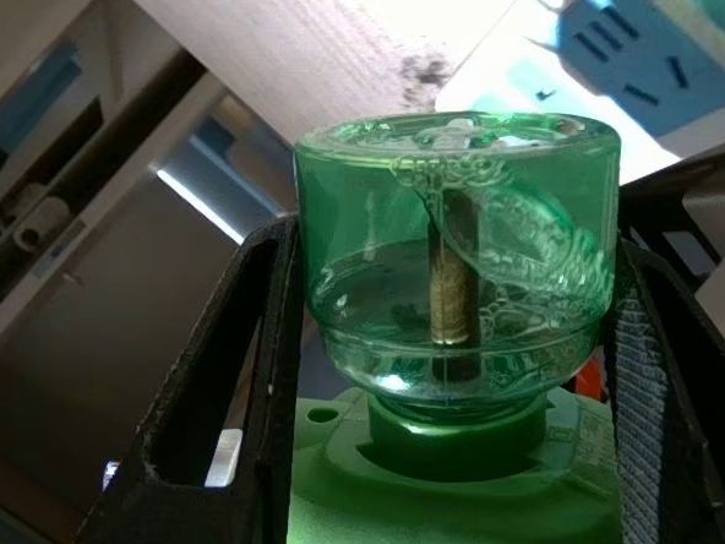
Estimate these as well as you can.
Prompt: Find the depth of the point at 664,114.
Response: 16.2 centimetres

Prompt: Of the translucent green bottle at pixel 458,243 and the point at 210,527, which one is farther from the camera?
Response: the translucent green bottle at pixel 458,243

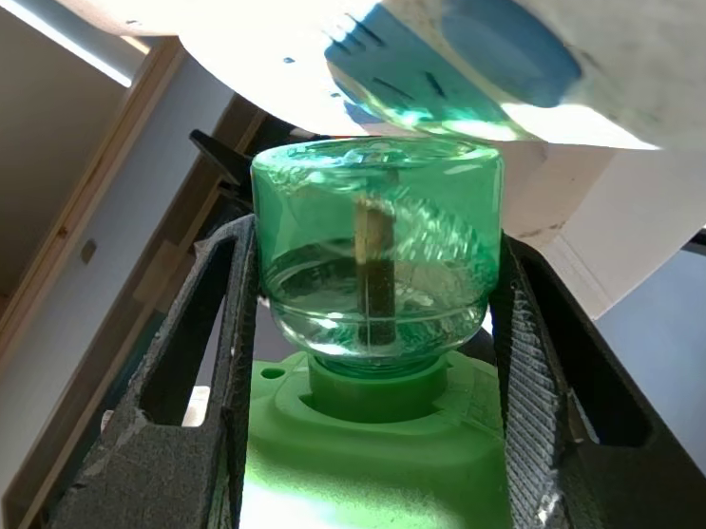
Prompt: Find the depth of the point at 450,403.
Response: 12.2 centimetres

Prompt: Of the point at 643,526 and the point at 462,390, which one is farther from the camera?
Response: the point at 462,390

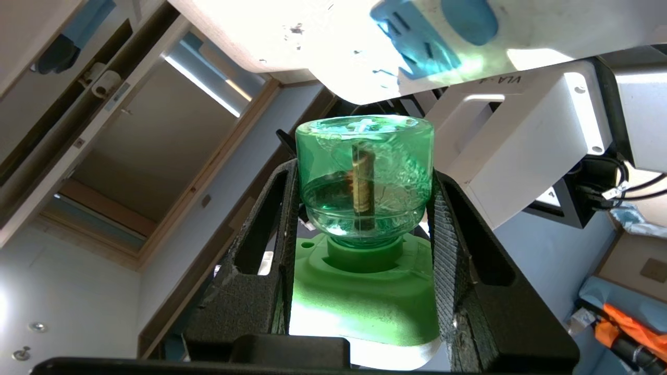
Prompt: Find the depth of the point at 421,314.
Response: 10.9 centimetres

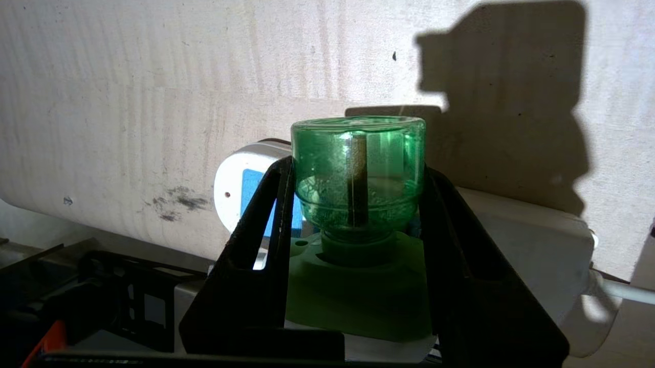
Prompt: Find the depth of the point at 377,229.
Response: 9.4 centimetres

